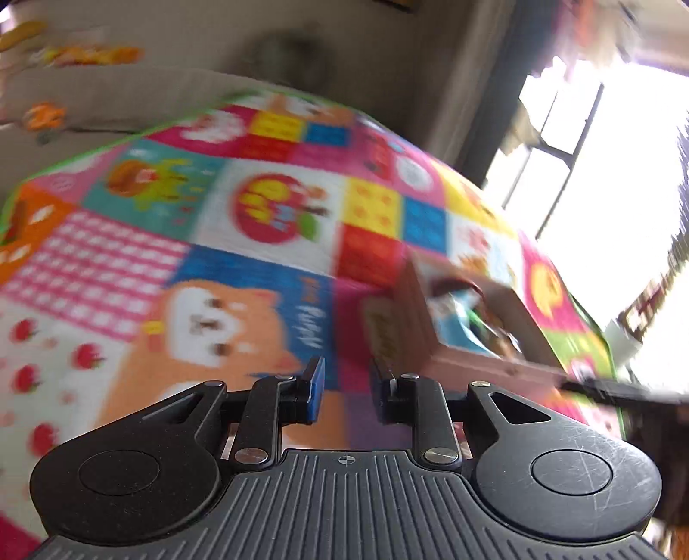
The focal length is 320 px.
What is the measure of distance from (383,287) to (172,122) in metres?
0.508

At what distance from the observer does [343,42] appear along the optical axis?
1033mm

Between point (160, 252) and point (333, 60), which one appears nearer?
point (160, 252)

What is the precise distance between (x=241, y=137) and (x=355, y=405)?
1.661 ft

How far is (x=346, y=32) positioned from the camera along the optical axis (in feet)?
3.308

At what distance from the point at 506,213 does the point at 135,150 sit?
2.520 ft

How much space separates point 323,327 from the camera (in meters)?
0.355

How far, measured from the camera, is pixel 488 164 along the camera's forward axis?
1088 mm

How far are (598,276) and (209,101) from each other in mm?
2721

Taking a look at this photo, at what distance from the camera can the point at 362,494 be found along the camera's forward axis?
1.98 inches

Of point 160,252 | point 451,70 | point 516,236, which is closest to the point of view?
point 160,252

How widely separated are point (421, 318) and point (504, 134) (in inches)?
41.51

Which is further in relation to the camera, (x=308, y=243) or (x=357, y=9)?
(x=357, y=9)

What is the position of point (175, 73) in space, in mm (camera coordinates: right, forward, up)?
(-625, 873, 781)

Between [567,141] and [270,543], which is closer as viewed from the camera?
[270,543]

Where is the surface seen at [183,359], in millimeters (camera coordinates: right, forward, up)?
(-142, 252, -65)

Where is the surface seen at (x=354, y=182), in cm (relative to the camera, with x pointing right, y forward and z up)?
(1.4, 52.1, 17.3)

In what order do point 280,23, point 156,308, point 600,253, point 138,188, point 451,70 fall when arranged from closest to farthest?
point 156,308 → point 138,188 → point 451,70 → point 280,23 → point 600,253

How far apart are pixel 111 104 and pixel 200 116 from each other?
30.78 inches

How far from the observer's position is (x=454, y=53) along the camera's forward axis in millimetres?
747

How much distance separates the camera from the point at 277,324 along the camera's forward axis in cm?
33.4

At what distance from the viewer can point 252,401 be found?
0.083 metres

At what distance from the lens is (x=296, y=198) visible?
1.552 ft
